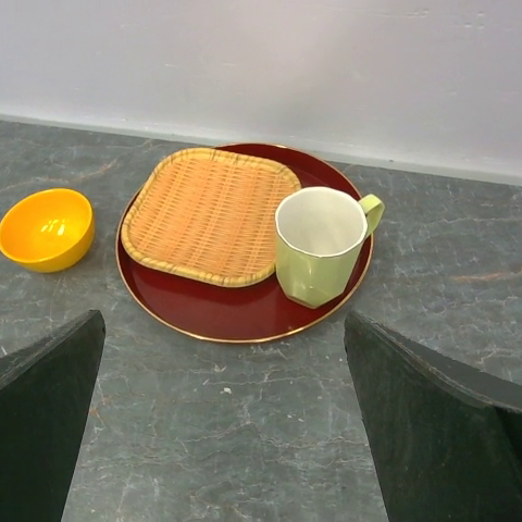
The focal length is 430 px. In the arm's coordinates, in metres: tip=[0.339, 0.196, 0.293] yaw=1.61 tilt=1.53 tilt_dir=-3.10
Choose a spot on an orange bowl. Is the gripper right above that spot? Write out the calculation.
Orange bowl: at (46, 233)
Spot straight below the gripper: (255, 482)
Error right in the image ≈ -0.245 m
Error up in the image ≈ 0.277 m
Image right, in the arm's axes = (cos(yaw), sin(yaw)) = (cos(1.61), sin(1.61)) = (-0.039, 0.999)
Image up, in the arm's axes = (-sin(yaw), cos(yaw)) = (-0.999, -0.039)
Move = error right * image right + error up * image up = -0.245 * (-0.039, 0.999) + 0.277 * (-0.999, -0.039) = (-0.267, -0.256) m
New position = tip + move = (0.339, 0.196) + (-0.267, -0.256) = (0.072, -0.060) m
Length of the move = sqrt((-0.267)^2 + (-0.256)^2) = 0.370 m
Lined up (within 0.02 m)? 0.370 >= 0.02, so no
